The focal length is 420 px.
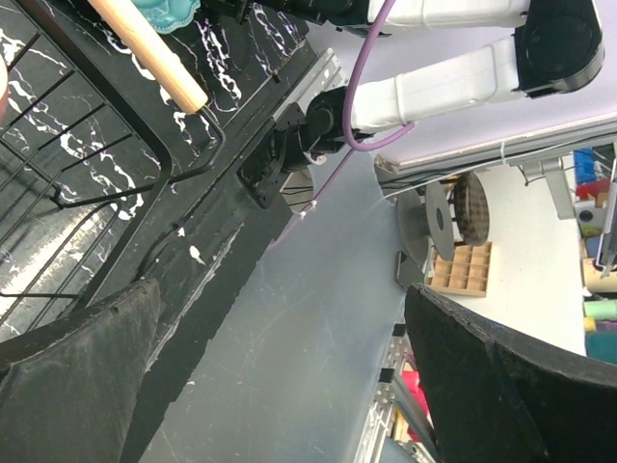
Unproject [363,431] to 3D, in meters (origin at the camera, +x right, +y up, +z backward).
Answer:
(0.098, -0.356, -0.741)

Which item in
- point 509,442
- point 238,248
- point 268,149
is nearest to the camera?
point 509,442

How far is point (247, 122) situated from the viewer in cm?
59.7

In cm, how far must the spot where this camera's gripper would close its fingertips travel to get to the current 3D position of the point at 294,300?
48.8

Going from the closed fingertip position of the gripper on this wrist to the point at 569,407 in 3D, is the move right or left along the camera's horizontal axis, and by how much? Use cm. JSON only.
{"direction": "right", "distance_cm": 5.0}

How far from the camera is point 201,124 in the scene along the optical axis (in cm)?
52.3

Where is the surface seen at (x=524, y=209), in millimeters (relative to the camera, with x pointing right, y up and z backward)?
(1513, 151, -2989)

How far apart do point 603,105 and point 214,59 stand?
0.635m

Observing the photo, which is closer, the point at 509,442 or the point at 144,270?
the point at 509,442

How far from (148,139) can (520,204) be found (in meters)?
3.184

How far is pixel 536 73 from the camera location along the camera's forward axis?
0.399m

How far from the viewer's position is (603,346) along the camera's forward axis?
7.347ft

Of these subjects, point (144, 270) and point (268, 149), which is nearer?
point (144, 270)

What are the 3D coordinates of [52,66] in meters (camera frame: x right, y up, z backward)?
(-0.242, 0.157, -0.380)

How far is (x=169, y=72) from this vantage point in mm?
249

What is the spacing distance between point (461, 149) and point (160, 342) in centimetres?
67.6

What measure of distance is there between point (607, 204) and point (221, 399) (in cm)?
66.7

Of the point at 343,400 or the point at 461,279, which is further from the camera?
the point at 461,279

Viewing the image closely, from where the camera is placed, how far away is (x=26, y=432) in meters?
0.070

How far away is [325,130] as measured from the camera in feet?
1.760

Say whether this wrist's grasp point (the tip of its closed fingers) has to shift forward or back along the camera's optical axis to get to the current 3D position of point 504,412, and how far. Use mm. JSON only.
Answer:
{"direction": "back", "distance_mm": 67}

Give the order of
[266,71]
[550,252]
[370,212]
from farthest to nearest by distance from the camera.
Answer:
[550,252] → [370,212] → [266,71]

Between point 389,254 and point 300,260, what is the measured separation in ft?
1.040

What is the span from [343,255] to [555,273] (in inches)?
92.48

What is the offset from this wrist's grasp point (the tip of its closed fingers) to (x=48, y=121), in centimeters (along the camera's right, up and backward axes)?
(-23.0, 12.1, -22.2)

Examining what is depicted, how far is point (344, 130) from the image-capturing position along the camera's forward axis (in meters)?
0.528

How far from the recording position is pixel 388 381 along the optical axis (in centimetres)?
81.1
